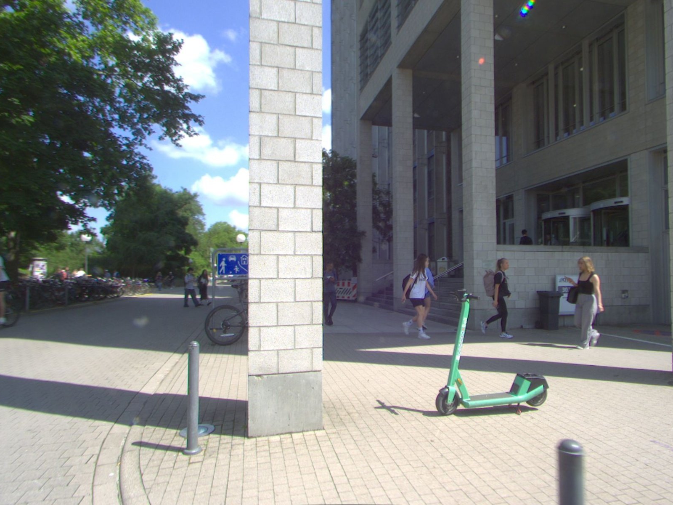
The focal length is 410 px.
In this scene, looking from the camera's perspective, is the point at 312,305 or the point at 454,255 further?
the point at 454,255

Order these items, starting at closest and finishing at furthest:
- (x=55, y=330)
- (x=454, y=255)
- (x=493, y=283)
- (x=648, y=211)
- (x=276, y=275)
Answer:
(x=276, y=275)
(x=493, y=283)
(x=55, y=330)
(x=648, y=211)
(x=454, y=255)

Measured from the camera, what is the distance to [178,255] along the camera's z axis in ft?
198

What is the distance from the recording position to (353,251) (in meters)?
20.6

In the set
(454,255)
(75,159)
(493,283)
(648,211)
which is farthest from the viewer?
(454,255)

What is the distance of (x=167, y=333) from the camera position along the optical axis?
947 centimetres

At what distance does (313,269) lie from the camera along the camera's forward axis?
3678 mm

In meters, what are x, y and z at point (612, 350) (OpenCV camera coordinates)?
(5.05, 1.72, 7.37)

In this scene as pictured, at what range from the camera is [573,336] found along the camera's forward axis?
9.24m

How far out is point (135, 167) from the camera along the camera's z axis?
66.0 ft

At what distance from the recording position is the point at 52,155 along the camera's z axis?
13.7 metres

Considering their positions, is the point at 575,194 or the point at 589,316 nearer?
the point at 589,316

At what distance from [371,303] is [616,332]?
1042 centimetres

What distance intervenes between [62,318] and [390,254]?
85.8 feet

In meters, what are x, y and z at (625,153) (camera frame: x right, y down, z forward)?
(8.58, -2.81, 12.05)

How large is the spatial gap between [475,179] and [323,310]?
7.79m

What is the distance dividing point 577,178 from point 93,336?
50.1 ft

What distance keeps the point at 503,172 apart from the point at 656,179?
22.7 feet

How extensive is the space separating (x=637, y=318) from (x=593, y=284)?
18.0ft

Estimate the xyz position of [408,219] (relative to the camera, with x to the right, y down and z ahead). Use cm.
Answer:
(274, -118, 1555)

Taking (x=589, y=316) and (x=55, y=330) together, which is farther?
(x=55, y=330)

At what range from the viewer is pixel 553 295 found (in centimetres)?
993

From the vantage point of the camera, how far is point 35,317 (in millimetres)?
12310
